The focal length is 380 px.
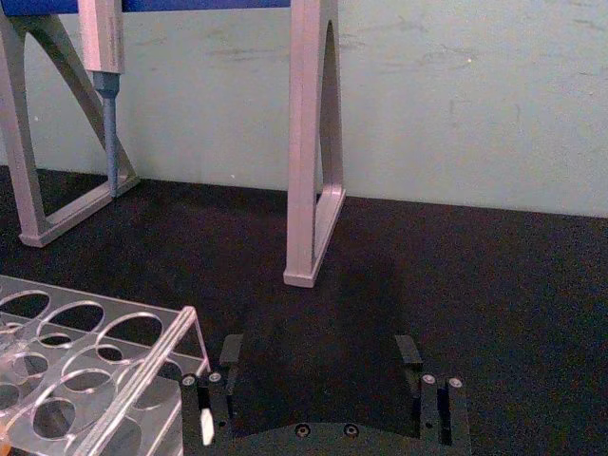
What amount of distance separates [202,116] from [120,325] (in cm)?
27.6

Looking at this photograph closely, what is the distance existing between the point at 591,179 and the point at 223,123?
40.6 centimetres

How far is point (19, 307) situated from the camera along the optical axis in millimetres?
298

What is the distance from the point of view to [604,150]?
364mm

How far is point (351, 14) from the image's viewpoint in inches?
14.23

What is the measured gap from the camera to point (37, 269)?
13.65 inches

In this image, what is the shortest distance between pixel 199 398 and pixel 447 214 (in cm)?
34.2

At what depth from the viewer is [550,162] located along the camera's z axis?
38.2 cm

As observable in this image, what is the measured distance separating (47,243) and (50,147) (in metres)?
0.239

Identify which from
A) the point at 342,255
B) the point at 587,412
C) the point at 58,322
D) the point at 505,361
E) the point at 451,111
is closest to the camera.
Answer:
the point at 587,412

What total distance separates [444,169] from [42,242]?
0.429 meters

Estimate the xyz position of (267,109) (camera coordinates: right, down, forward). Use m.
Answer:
(-0.040, -0.138, 0.434)

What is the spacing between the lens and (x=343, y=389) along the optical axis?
0.758ft

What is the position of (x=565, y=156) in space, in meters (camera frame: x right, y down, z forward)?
(0.267, -0.073, 0.375)

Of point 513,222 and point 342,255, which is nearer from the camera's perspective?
point 342,255

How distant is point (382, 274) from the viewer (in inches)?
12.71

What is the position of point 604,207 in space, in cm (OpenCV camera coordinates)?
(31.8, -2.2, 38.9)

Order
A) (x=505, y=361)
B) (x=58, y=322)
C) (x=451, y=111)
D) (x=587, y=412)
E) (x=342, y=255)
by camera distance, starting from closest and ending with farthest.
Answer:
1. (x=587, y=412)
2. (x=505, y=361)
3. (x=58, y=322)
4. (x=342, y=255)
5. (x=451, y=111)

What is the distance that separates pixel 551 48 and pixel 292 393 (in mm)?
368

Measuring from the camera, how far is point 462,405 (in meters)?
0.126

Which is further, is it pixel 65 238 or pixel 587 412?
pixel 65 238

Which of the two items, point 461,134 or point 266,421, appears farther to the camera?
point 461,134

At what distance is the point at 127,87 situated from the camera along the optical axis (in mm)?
464
